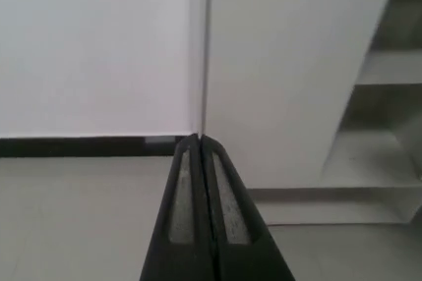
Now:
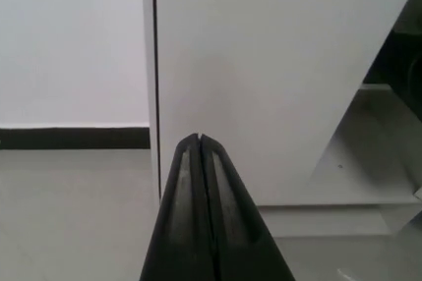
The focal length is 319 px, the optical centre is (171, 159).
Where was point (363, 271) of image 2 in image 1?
[381, 253]
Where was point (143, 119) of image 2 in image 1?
[180, 128]
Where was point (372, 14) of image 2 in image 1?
[361, 22]
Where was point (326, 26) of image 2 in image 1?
[329, 31]
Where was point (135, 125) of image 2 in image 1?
[173, 133]
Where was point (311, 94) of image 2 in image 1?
[322, 84]
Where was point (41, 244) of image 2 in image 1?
[98, 229]
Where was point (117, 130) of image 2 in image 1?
[159, 137]
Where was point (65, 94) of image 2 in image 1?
[118, 106]
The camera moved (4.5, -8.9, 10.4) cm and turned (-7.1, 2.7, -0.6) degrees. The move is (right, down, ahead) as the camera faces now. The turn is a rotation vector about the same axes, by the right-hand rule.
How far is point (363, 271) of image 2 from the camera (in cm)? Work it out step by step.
Same point in image 1: (381, 253)
Lens distortion: too large to triangulate
Estimated depth ≈ 56.0 cm
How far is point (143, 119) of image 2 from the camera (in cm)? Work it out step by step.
Same point in image 1: (180, 128)
Lens distortion: small
With the camera's turn undone = (180, 128) rotated by (7.1, -2.7, 0.6) degrees = (166, 87)
Disparity in y = 87 - 119 = -32 px
Pixels from centre = 87 - 159 = -72 px
Depth = (focal length · move down - pixels from centre · move ahead) / disparity = (319 · (-8.9) - (-72) · 10.4) / (-32) = (-2839.1 - (-748.8)) / (-32) = -2090.3 / (-32) = 65.3 cm
